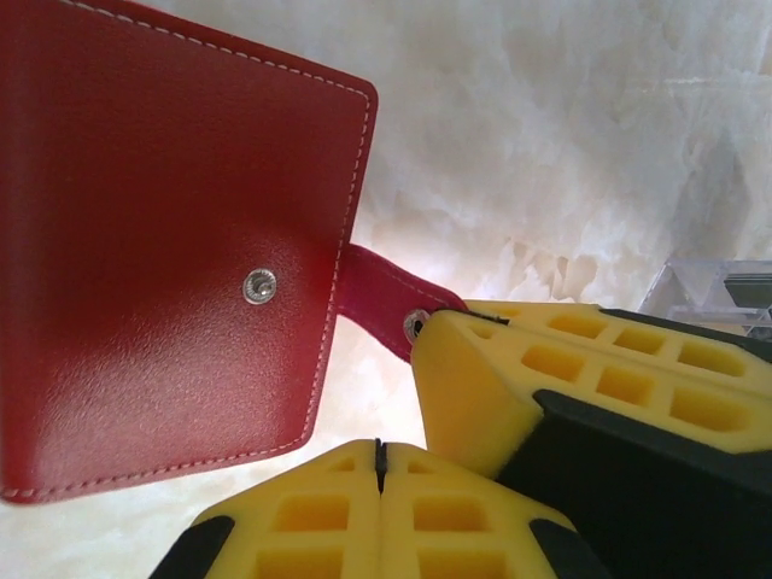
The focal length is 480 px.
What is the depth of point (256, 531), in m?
0.06
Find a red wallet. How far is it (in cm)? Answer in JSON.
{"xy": [183, 159], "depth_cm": 9.8}
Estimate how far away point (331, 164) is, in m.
0.12
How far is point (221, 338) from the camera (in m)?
0.12
